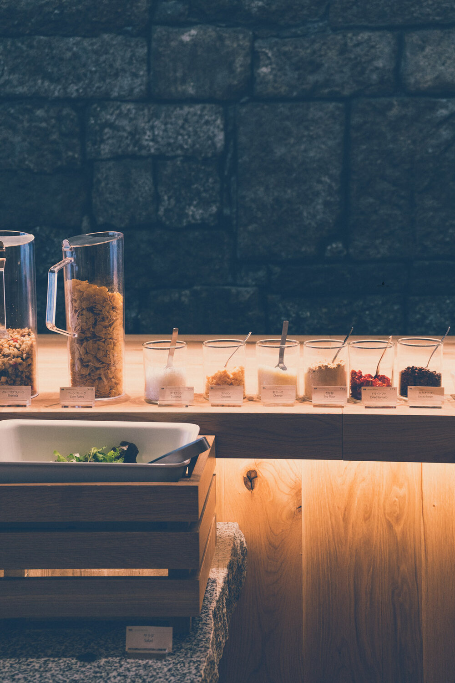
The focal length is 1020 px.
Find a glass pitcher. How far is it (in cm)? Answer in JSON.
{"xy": [92, 310], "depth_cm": 157.5}
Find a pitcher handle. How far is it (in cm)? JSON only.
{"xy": [54, 298], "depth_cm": 161.1}
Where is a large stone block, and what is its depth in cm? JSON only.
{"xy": [288, 177], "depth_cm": 260.1}
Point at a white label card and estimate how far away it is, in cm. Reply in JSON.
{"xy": [149, 640], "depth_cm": 136.5}
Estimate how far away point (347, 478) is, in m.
1.709
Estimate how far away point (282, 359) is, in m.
1.577
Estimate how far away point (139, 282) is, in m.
2.703
